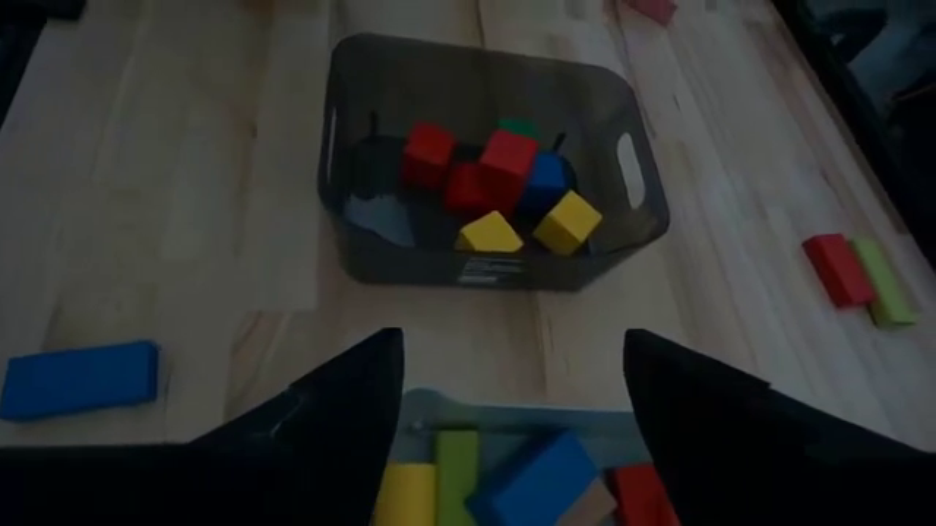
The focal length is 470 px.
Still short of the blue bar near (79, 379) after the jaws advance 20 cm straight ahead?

No

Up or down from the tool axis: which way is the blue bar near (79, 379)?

Down

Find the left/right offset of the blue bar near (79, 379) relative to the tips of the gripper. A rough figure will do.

Left by 0.20 m

